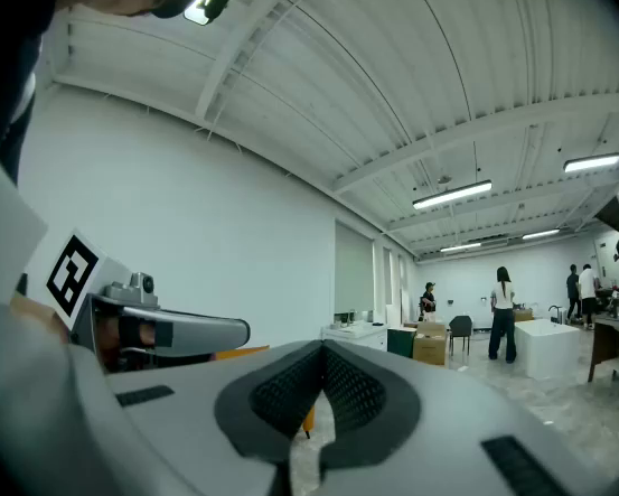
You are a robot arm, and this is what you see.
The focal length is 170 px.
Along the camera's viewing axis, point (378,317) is 3245 mm out.
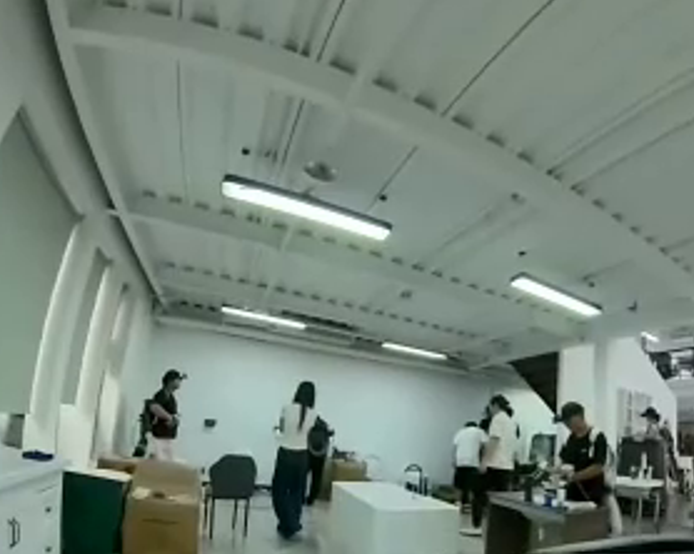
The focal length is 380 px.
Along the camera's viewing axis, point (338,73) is 1986 mm out.
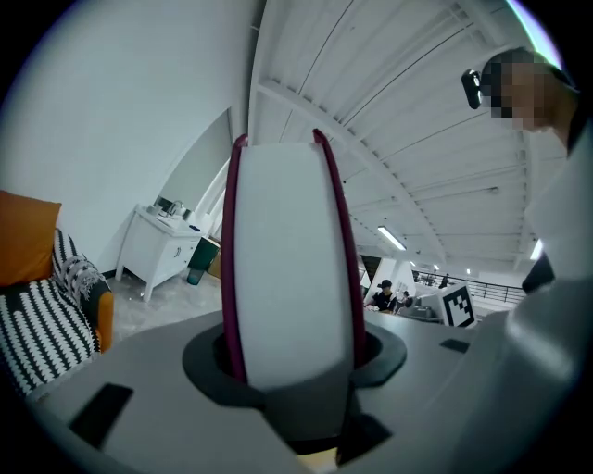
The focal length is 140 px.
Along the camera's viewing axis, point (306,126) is 1824 mm out.
